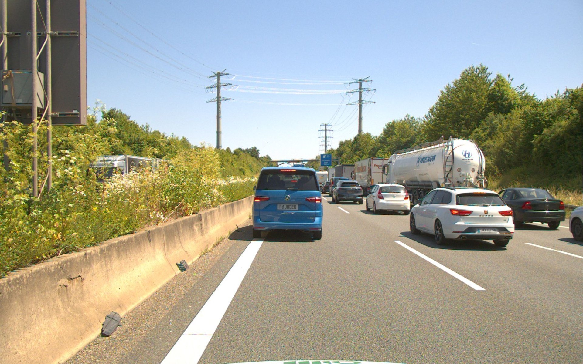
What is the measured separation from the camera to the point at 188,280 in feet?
24.5

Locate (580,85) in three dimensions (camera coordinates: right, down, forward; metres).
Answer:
(22.33, -6.98, 38.47)

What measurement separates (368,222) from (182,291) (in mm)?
13055

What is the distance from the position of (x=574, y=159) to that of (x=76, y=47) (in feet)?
118

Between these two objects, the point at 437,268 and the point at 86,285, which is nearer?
the point at 86,285

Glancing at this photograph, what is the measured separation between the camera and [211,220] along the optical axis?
11.9m

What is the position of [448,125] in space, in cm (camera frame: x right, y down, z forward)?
(1869, -629, 6007)

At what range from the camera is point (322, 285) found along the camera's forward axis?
7.23 m

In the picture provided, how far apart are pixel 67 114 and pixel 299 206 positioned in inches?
285

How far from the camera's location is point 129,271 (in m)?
5.99

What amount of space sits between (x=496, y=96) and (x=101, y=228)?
6011cm

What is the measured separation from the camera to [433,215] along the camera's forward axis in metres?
13.0

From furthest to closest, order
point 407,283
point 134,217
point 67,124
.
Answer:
1. point 407,283
2. point 134,217
3. point 67,124

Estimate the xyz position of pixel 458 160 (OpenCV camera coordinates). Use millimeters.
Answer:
(8180, -897, 24805)

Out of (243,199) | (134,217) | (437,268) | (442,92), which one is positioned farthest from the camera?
(442,92)

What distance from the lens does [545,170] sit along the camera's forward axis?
3975cm

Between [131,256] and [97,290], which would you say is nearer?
[97,290]

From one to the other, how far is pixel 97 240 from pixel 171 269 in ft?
7.64

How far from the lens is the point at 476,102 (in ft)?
194

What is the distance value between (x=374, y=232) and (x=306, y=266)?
23.0 feet

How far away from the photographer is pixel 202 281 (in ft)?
24.4

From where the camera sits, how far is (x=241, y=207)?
18.0 metres

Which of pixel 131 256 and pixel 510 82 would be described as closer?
pixel 131 256
